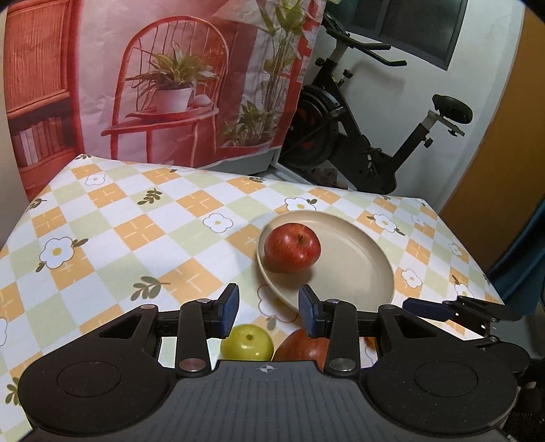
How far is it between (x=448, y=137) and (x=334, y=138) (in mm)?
681

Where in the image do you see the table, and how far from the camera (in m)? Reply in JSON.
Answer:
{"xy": [136, 218], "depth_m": 0.338}

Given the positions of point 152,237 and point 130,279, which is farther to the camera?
point 152,237

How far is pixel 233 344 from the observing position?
201 millimetres

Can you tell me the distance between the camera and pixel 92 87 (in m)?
0.482

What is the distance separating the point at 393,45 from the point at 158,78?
139.1cm

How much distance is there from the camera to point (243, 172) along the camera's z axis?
50.84 inches

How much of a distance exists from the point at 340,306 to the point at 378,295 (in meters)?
0.245

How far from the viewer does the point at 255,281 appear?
0.308 metres

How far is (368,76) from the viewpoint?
1.238 m

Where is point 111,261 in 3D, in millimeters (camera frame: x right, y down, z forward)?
(-193, 39, 272)

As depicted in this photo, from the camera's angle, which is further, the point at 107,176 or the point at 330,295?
the point at 107,176

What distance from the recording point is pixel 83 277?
242 mm

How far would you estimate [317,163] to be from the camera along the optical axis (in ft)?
4.628

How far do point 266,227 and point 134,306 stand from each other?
198 millimetres

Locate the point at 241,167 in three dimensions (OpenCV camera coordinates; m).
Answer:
(-0.128, -0.315, 1.249)

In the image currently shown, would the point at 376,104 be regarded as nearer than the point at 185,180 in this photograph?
No

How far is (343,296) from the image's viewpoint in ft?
1.029
